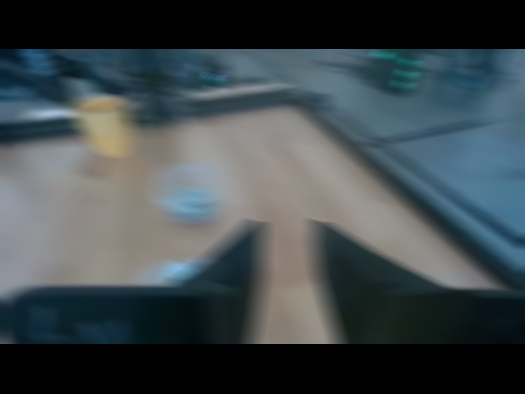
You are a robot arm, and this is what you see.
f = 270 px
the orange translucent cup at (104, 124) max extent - 11.9 cm
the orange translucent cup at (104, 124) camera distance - 48.9 cm
